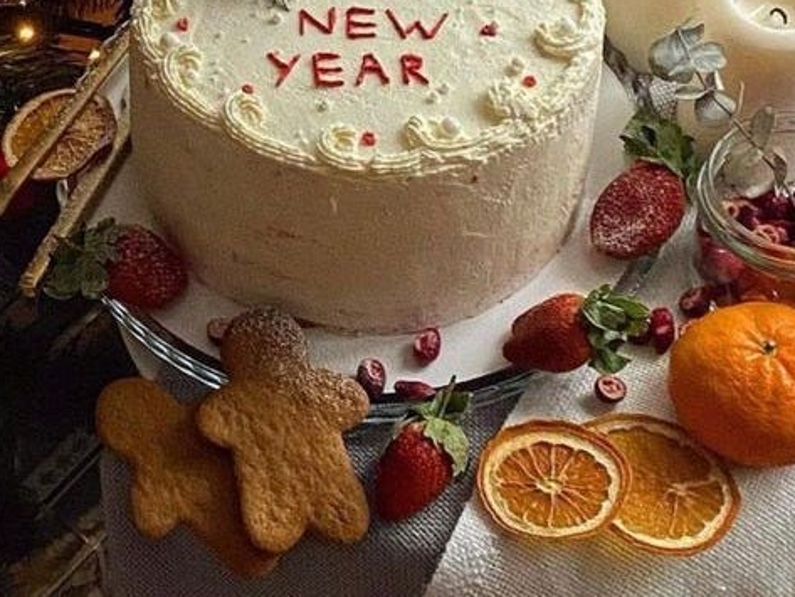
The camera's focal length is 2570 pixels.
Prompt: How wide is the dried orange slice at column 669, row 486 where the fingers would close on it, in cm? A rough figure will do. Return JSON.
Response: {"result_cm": 6}

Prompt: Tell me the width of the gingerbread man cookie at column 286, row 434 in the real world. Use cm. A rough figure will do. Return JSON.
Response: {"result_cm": 6}

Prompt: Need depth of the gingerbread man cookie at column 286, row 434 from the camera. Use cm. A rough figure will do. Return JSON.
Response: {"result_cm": 103}

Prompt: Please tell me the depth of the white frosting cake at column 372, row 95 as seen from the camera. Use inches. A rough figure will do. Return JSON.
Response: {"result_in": 40}

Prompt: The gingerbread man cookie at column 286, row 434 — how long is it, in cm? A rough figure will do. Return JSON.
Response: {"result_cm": 9}

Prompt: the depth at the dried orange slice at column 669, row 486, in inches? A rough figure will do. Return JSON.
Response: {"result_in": 40}

